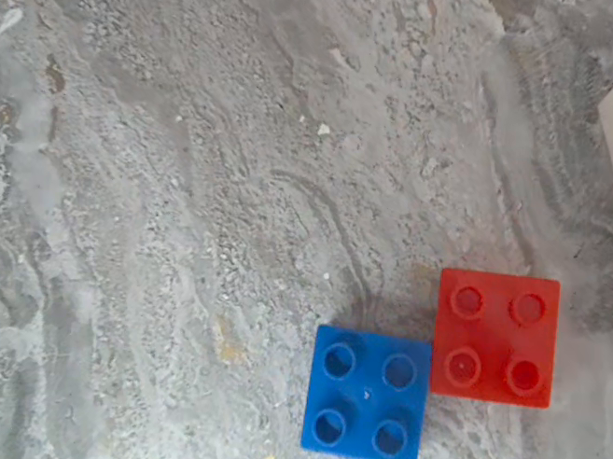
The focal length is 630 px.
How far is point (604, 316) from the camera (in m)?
0.182
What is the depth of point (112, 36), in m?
0.198
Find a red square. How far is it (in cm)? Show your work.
Location: (495, 336)
Edge pixels: (434, 331), (555, 345)
Span in the image = √((555 − 434)² + (345 − 331)²) = 122 px
True span ≈ 3.2 cm
Depth = focal length × true span ÷ span in the image = 630 × 3.2 ÷ 122 = 16.5 cm
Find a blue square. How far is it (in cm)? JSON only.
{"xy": [365, 397], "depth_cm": 16.7}
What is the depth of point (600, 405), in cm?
18.1
